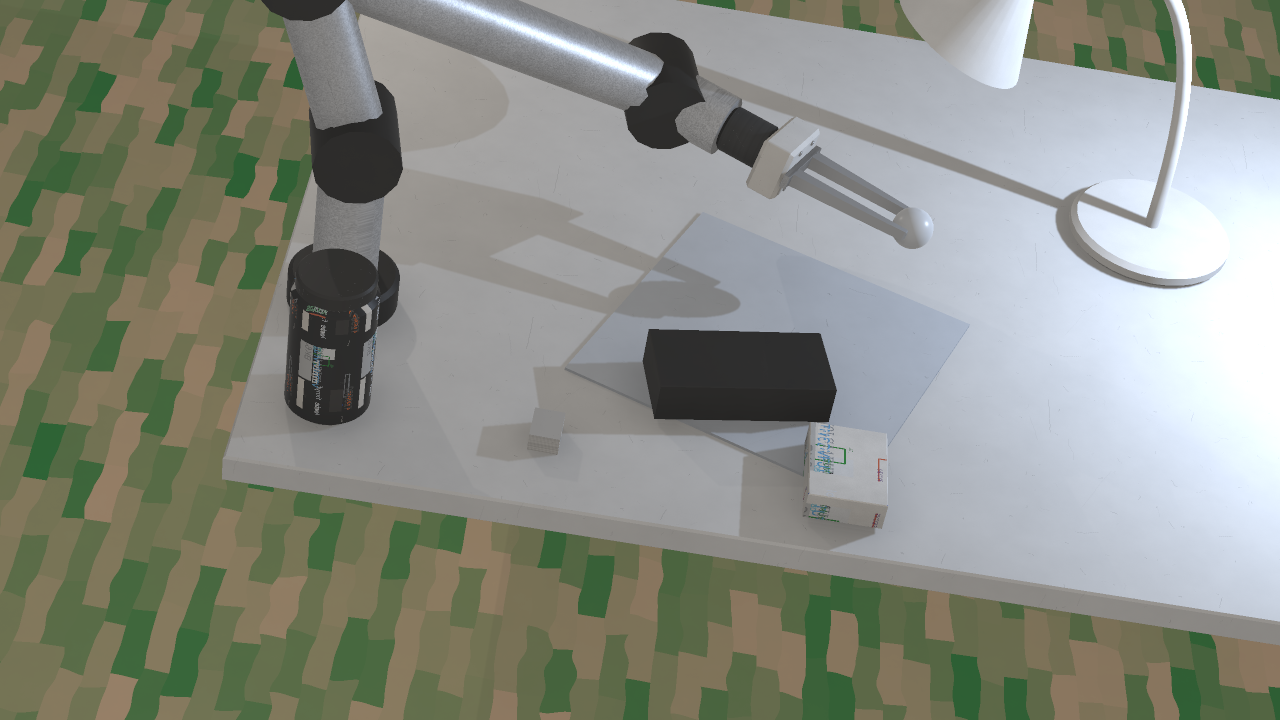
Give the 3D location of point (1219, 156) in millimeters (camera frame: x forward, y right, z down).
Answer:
(2525, 605, -212)

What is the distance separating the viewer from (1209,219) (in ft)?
7.884

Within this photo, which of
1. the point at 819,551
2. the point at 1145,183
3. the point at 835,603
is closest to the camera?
the point at 819,551

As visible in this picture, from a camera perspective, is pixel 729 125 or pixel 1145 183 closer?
pixel 729 125

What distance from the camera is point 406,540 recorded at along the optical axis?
280.5 cm

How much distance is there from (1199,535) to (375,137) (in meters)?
0.776

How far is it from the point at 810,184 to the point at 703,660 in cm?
75.8

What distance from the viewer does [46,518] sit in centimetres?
274.9

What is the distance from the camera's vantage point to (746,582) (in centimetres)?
283.3

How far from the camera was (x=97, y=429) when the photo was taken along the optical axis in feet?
9.418

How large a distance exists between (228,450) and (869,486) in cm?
53.0

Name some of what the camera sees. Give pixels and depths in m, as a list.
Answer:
- box (738,376): 2.078 m

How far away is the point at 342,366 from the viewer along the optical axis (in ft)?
6.466

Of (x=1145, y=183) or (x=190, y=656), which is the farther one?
(x=190, y=656)

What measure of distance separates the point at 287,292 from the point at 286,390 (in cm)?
13.6

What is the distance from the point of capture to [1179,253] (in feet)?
7.714

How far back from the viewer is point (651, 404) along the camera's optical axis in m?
2.091

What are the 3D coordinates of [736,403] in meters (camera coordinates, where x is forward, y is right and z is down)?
(2.079, 0.083, 0.037)
